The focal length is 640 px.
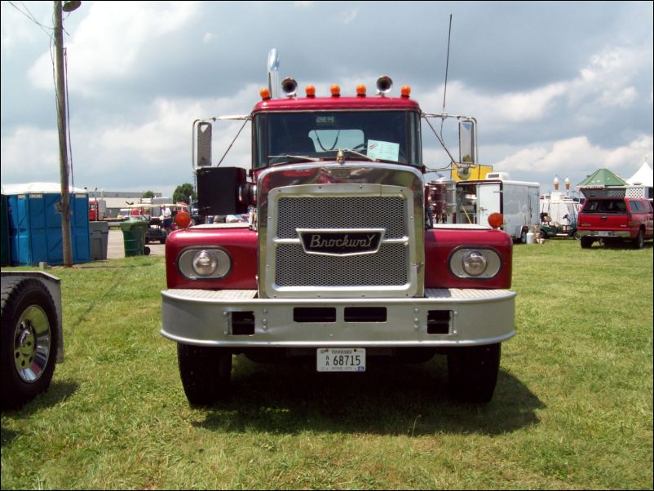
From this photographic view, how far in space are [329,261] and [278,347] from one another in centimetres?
66

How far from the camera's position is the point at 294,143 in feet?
19.3

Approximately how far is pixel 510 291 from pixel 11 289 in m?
3.62

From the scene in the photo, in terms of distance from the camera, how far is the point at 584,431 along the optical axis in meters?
4.28

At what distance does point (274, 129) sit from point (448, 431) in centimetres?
314

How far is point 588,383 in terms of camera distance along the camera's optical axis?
5.41m

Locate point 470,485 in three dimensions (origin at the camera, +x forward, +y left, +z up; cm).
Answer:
(346, -78, -130)

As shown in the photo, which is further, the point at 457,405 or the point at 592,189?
the point at 592,189

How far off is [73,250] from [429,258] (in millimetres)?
15782

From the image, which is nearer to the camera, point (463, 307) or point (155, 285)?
point (463, 307)

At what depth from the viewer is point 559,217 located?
34375 mm

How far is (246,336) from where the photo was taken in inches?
162

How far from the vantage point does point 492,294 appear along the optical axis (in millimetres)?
4309

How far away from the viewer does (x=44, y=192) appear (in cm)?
1783

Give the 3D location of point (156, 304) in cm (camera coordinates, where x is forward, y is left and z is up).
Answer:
(991, 265, -92)

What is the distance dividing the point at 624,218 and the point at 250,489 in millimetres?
21401

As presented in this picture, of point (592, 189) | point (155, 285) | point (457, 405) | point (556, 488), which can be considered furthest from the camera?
point (592, 189)

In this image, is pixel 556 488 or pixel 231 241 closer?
pixel 556 488

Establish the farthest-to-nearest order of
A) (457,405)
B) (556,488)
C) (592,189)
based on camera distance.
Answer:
(592,189) → (457,405) → (556,488)

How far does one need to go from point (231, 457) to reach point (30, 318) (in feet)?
7.14

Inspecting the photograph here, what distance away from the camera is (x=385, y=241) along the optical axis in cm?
424

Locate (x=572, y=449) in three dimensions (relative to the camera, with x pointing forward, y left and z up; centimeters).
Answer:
(392, -151, -125)

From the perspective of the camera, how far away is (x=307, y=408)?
15.7ft
